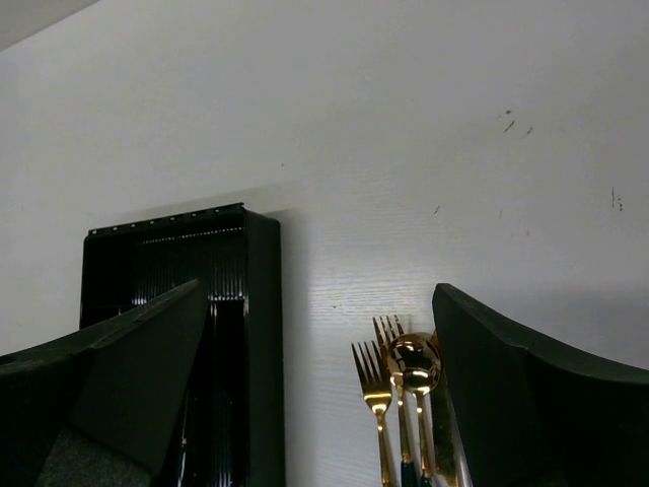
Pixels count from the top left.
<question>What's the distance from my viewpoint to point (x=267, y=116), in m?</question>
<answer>0.394 m from the camera.</answer>
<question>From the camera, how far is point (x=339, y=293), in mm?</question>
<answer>Approximately 338 mm.</answer>
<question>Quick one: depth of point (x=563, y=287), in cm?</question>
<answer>The depth is 26.7 cm.</answer>
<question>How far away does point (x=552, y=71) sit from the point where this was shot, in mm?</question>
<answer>The camera is 287 mm from point (x=552, y=71).</answer>
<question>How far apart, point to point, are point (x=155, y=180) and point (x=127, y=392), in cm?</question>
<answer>40.4 cm</answer>
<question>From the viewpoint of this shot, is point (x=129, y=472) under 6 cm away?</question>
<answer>no</answer>
